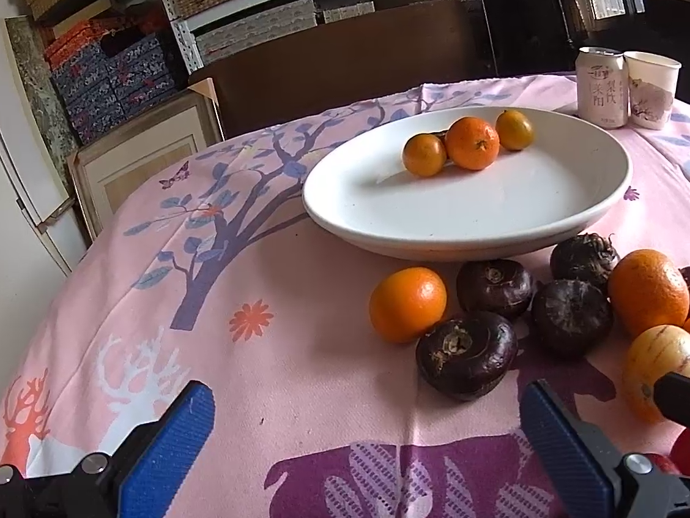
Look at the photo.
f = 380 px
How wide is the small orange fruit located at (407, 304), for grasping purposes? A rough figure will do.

41 mm, roughly.

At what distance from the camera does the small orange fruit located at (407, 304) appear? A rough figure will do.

Roughly 175 mm from the viewpoint.

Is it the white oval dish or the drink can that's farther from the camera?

That would be the drink can.

